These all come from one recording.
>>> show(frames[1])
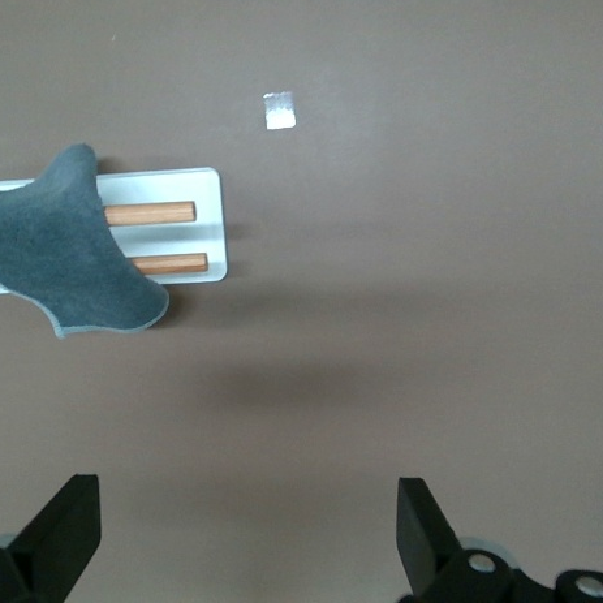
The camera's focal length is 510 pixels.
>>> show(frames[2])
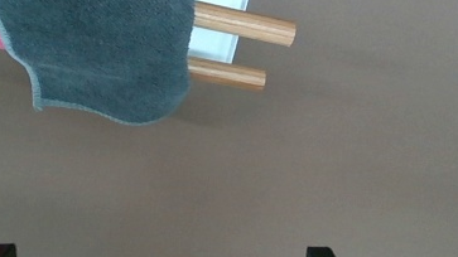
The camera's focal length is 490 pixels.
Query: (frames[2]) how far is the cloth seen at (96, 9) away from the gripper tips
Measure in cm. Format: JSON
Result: {"estimate_cm": 14.3}
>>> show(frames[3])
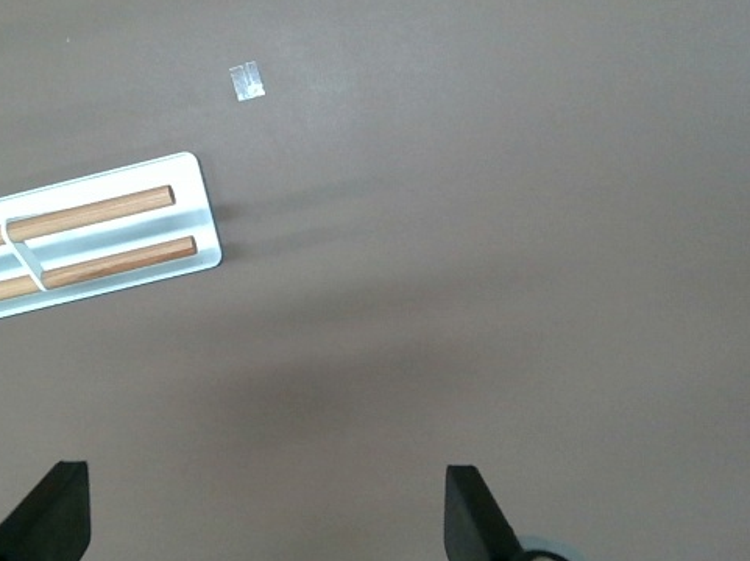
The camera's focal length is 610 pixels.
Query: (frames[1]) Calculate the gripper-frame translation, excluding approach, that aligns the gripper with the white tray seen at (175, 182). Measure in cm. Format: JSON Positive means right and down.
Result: {"right_cm": -9.1, "down_cm": -14.1}
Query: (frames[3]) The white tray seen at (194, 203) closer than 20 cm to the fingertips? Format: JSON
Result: {"estimate": false}
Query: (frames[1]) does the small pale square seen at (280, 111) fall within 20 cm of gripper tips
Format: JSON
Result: {"estimate": false}
